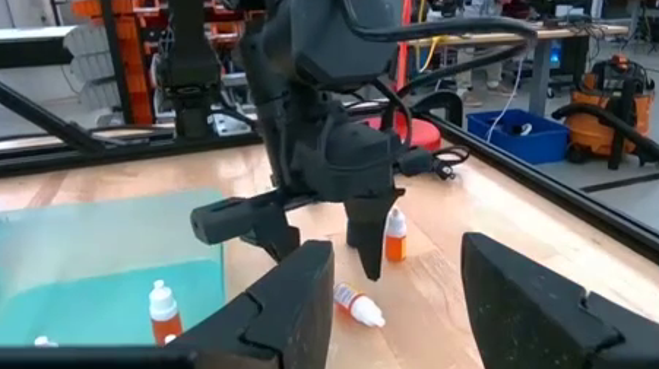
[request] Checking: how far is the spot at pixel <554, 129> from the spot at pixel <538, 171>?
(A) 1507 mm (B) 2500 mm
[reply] (B)
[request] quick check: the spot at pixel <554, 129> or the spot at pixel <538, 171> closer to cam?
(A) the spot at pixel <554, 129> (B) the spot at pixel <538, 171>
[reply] (B)
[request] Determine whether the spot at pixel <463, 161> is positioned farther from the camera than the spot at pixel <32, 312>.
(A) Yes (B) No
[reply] (A)
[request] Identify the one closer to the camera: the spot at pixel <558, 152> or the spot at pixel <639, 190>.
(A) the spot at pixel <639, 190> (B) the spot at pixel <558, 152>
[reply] (A)
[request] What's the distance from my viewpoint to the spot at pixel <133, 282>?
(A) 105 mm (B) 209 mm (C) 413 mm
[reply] (C)
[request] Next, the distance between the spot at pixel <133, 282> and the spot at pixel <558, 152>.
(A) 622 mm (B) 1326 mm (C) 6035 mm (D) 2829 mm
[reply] (D)
